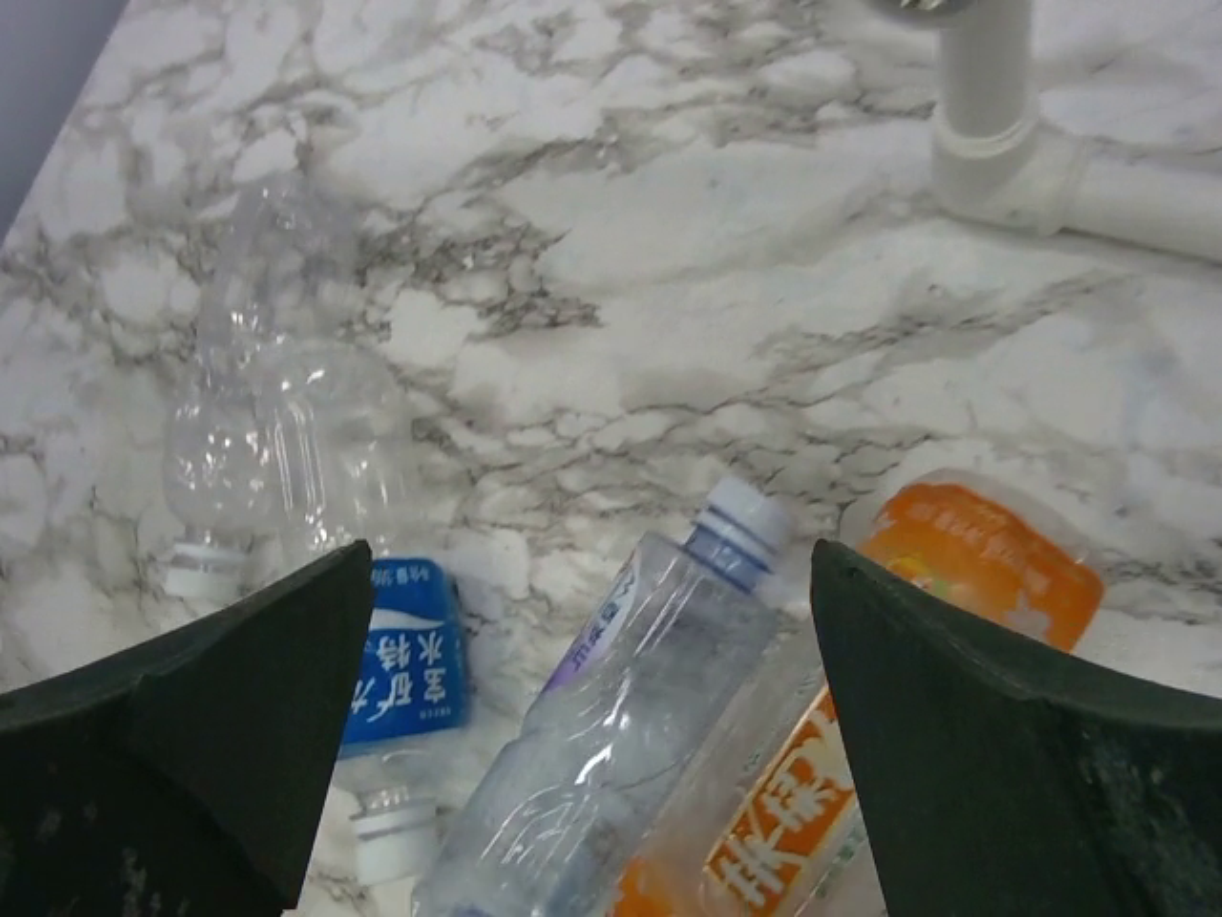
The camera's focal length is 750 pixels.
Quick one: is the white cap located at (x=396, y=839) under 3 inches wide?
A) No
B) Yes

B

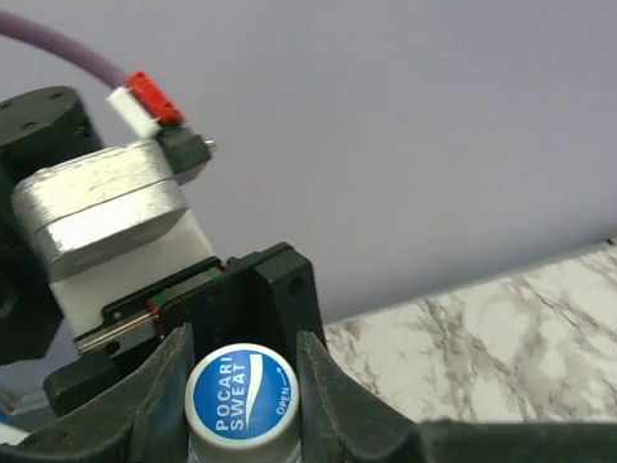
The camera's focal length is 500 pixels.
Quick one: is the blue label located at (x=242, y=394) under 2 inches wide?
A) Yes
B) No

A

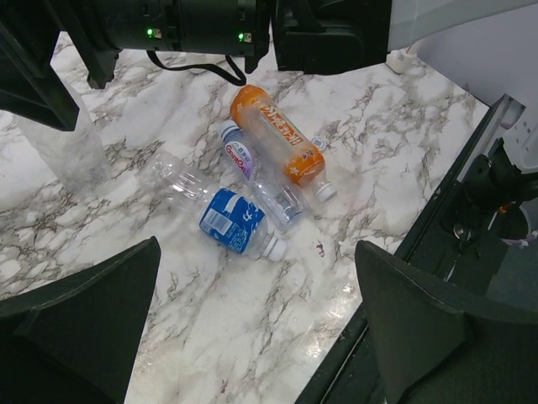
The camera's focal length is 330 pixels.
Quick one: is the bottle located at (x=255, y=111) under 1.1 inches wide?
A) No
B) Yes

A

